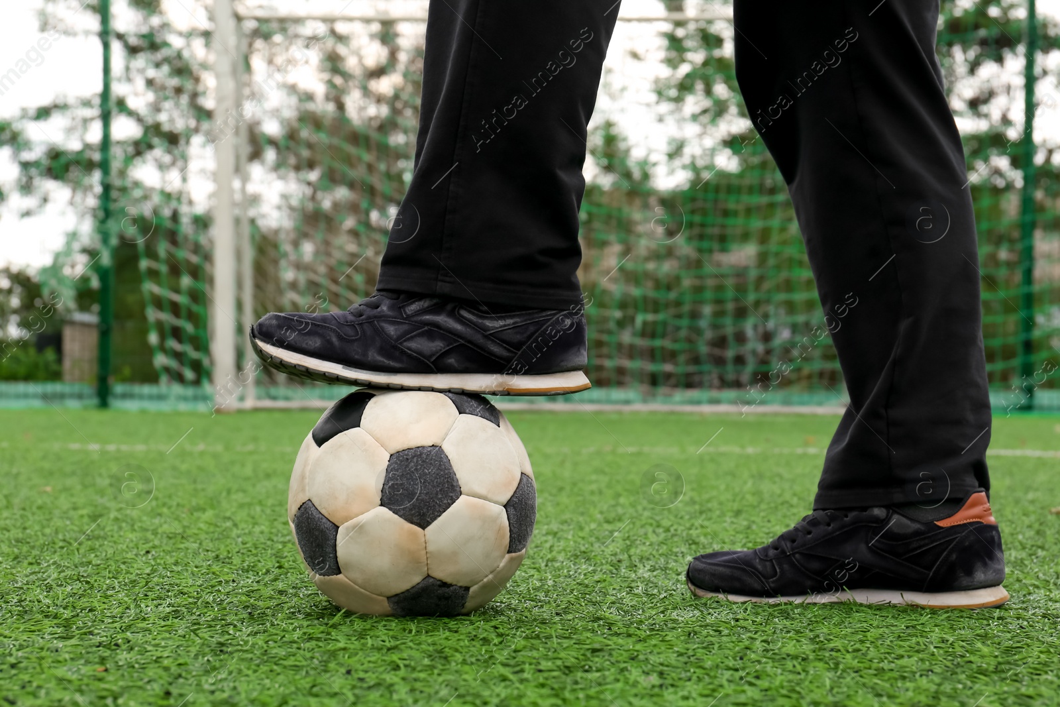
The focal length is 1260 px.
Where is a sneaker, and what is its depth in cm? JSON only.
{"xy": [432, 346], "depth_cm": 111.5}
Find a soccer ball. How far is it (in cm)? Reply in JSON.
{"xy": [413, 503], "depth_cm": 108.7}
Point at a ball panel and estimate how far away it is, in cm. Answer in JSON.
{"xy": [347, 475], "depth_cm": 110.4}
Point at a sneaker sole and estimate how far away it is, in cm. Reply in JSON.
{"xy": [419, 381], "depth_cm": 112.7}
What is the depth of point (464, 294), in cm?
110.5
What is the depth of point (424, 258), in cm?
111.4
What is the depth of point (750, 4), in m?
1.231
